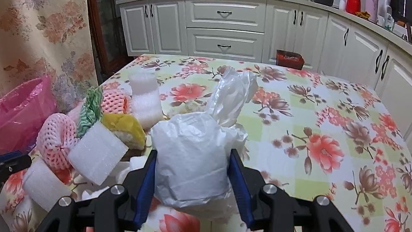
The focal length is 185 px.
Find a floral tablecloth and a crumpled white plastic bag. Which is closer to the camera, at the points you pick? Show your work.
Floral tablecloth: at (329, 151), depth ≈ 23.5 cm
Crumpled white plastic bag: at (191, 161), depth ≈ 10.3 cm
Comparison: 10.3 < 23.5
Answer: crumpled white plastic bag
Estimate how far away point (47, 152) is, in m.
0.200
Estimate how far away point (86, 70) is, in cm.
65.8
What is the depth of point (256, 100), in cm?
35.2
